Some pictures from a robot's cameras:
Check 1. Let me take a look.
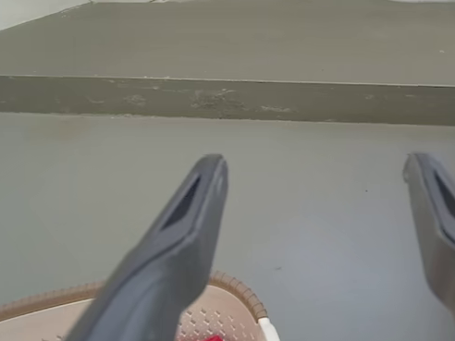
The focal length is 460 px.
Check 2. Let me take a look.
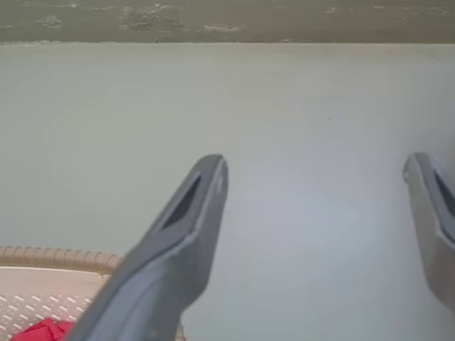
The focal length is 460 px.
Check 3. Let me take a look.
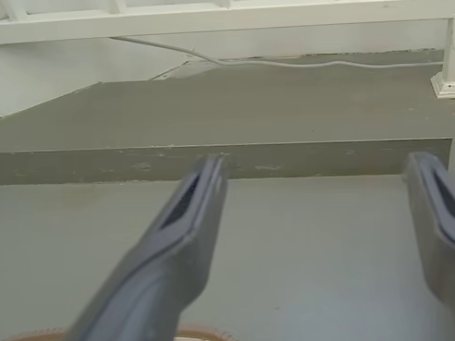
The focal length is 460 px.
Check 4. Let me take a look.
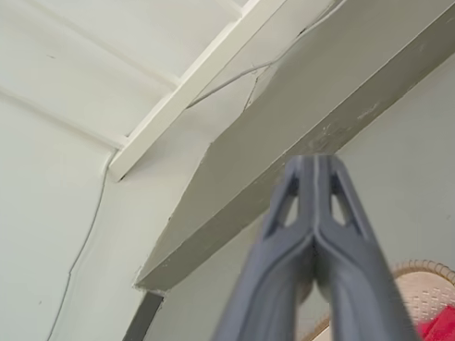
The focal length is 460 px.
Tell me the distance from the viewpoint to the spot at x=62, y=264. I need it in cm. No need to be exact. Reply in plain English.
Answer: Estimated at 103 cm.
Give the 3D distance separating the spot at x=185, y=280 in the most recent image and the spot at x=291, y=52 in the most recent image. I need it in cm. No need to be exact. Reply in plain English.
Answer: Estimated: 58 cm.
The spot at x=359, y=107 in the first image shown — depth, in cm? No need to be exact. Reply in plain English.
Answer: Its depth is about 65 cm.
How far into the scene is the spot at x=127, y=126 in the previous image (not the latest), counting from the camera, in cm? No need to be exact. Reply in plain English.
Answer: About 88 cm from the camera.
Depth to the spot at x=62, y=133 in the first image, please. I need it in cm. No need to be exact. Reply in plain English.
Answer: I'd estimate 76 cm.
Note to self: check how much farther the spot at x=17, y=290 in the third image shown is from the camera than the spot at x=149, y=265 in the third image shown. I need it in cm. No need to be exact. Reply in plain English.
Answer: 64 cm behind.
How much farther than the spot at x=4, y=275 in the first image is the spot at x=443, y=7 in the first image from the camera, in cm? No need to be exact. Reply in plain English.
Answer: by 15 cm
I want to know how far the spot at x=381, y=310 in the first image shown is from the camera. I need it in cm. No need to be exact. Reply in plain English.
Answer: It's 47 cm away.
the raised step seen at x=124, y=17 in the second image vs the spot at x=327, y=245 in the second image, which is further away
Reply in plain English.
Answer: The raised step seen at x=124, y=17 in the second image, by depth.
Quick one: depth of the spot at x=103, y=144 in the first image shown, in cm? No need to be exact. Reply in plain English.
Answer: The depth is 73 cm.
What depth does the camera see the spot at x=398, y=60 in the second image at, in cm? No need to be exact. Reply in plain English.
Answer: Somewhere near 54 cm.
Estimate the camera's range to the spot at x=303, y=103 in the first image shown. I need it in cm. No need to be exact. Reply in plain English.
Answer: Depth: 67 cm.
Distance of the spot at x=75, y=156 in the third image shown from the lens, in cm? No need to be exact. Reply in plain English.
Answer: Approximately 85 cm.
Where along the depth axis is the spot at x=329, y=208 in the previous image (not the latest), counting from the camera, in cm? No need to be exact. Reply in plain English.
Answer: Its depth is about 71 cm.
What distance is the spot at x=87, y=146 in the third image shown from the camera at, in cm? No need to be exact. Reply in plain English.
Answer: That's 85 cm.
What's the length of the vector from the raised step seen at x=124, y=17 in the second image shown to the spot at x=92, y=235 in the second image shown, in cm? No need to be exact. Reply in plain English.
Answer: Close to 29 cm.
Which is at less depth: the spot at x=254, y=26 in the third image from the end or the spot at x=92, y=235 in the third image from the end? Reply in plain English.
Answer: The nearer one is the spot at x=92, y=235 in the third image from the end.
